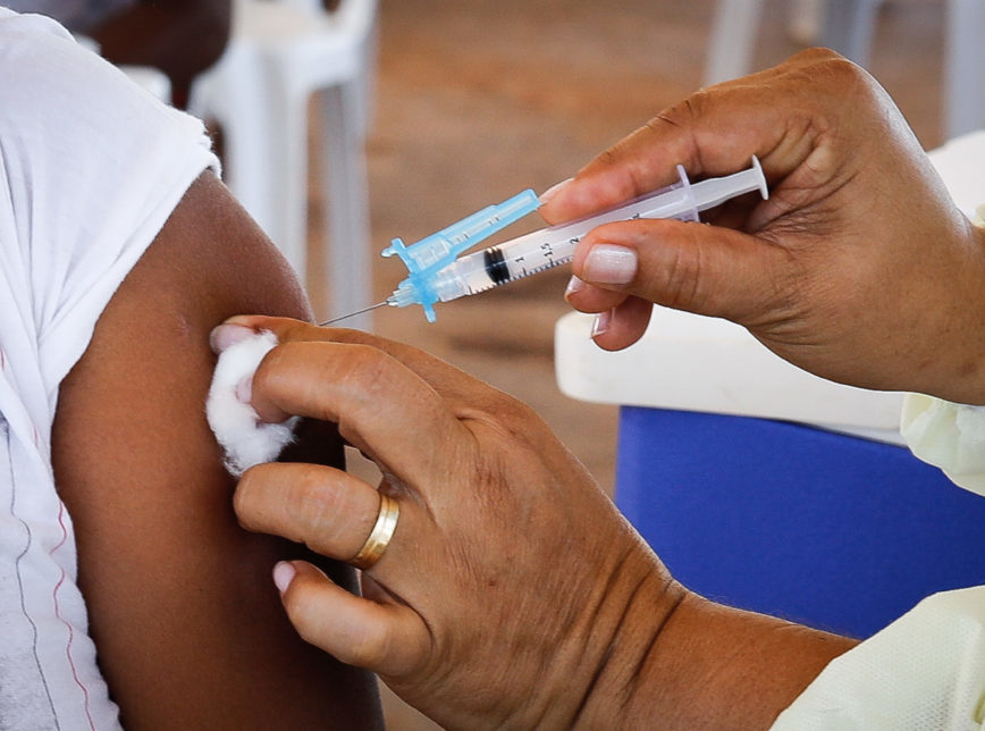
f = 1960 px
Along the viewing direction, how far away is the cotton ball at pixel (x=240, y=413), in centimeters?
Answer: Roughly 48.0 centimeters.
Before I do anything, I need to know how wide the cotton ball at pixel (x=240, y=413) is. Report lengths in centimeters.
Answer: Roughly 2.2 centimeters.
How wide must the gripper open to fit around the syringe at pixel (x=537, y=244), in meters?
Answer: Roughly 0.021 meters.
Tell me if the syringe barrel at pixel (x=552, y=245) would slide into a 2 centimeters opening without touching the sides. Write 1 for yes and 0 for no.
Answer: 1
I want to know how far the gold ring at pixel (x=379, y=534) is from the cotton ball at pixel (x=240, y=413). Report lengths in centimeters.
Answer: Roughly 4.8 centimeters.
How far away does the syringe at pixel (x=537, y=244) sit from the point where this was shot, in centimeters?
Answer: Roughly 52.7 centimeters.
